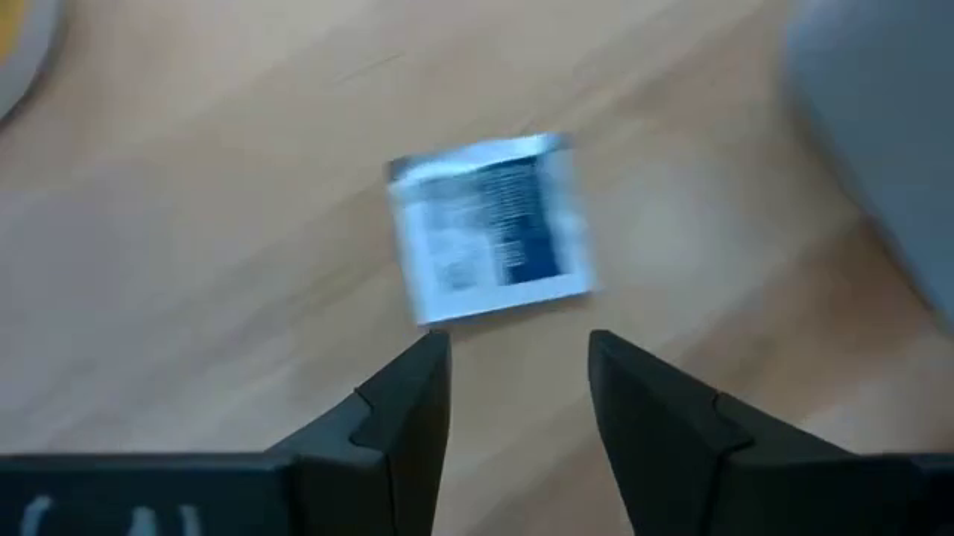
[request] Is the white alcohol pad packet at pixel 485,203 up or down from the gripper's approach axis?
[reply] up
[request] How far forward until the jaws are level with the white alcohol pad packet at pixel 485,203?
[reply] 47 mm
